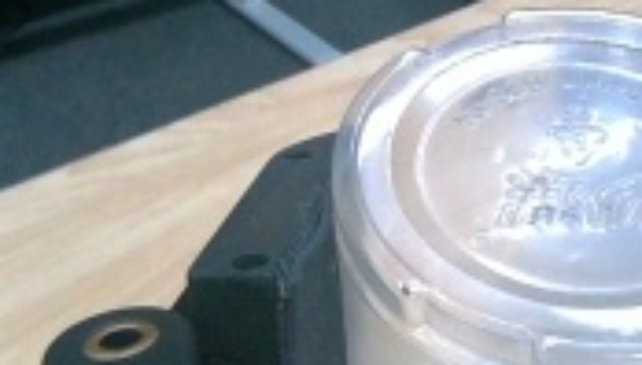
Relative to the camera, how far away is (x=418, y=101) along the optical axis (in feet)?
0.323

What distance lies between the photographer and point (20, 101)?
1.696 meters

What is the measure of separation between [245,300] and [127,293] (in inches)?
12.91

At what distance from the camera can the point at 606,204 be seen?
84mm

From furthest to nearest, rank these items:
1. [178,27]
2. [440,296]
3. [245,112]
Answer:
[178,27] → [245,112] → [440,296]

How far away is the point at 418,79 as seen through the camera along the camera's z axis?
103mm

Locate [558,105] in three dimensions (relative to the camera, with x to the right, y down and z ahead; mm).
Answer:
(30, -10, 96)

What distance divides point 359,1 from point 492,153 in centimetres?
196.9

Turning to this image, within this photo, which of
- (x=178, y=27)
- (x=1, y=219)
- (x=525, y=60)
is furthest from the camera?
(x=178, y=27)

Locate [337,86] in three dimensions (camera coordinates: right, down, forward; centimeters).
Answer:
(1.2, -6.3, 52.9)

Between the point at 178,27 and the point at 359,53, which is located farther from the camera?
the point at 178,27

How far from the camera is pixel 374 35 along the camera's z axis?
185.9cm

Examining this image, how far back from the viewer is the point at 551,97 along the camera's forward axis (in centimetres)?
9.8

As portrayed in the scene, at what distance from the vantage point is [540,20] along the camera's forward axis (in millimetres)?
113

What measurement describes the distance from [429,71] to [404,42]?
47.4 centimetres

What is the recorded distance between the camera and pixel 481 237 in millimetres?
83

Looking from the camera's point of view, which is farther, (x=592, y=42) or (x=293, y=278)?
(x=592, y=42)

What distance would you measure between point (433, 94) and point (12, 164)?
5.016 feet

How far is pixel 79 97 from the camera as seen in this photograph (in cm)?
170.0

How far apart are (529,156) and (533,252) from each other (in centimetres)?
1.5

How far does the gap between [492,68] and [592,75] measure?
13 millimetres

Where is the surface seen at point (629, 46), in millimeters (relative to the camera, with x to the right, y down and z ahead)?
(42, -19, 105)

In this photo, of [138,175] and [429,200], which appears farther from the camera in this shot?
[138,175]
